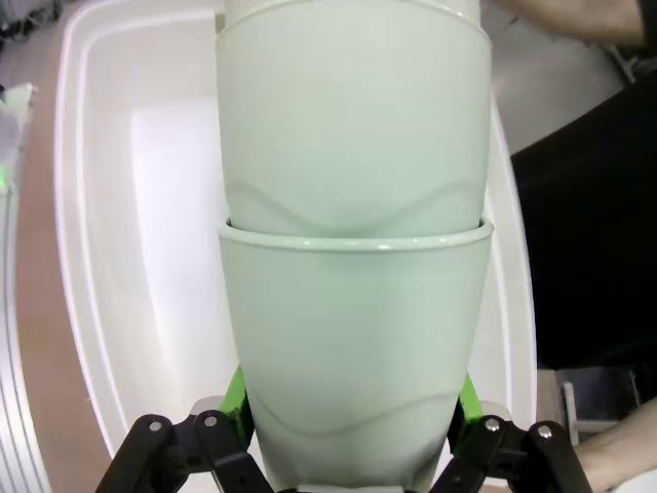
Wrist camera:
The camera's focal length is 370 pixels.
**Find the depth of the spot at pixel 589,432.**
4.9 ft

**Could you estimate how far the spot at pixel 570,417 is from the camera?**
5.1 ft

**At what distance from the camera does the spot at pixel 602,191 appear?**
1.3 ft

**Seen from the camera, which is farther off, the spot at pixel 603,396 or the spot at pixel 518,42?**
The spot at pixel 518,42

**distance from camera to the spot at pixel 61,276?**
1.2 ft

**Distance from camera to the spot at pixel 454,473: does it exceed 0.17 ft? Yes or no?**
Yes

